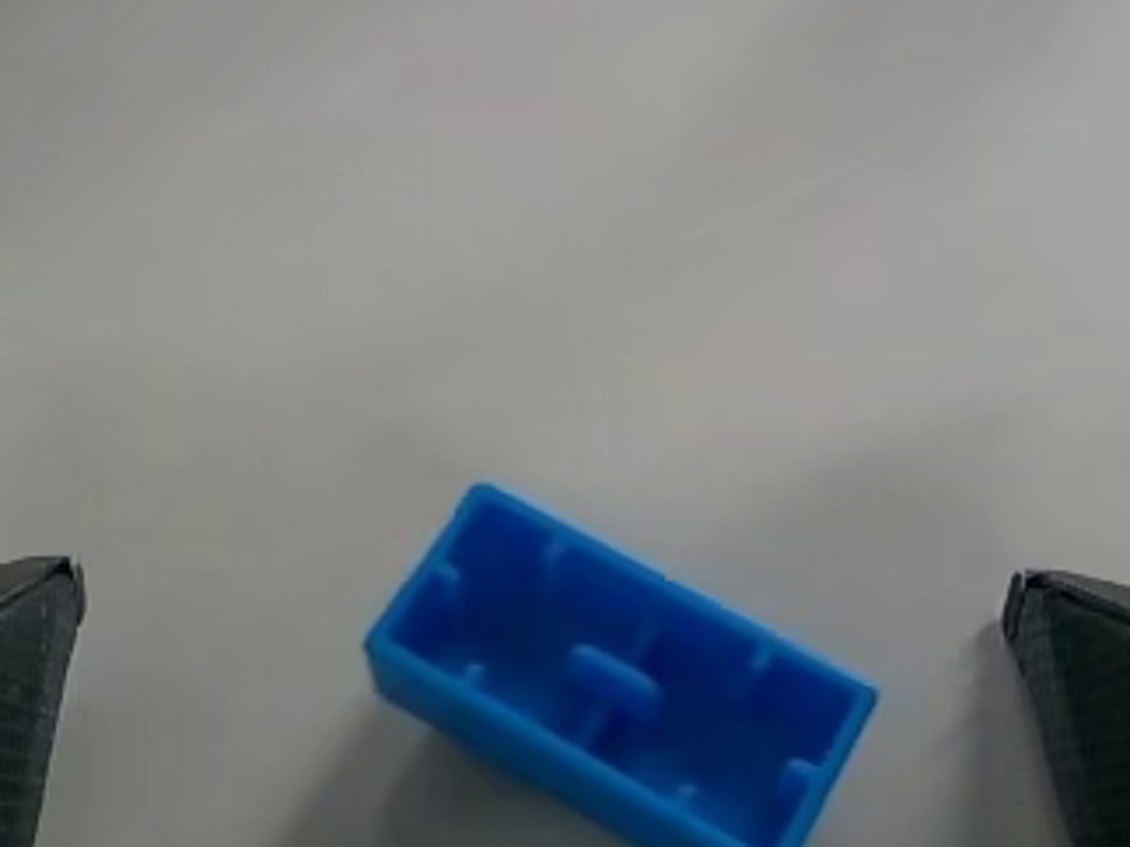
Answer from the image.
What is the true length of the hollow-side-up blue block @ <676, 719>, not its size in pixels? [centimetres] close to 3.1 cm
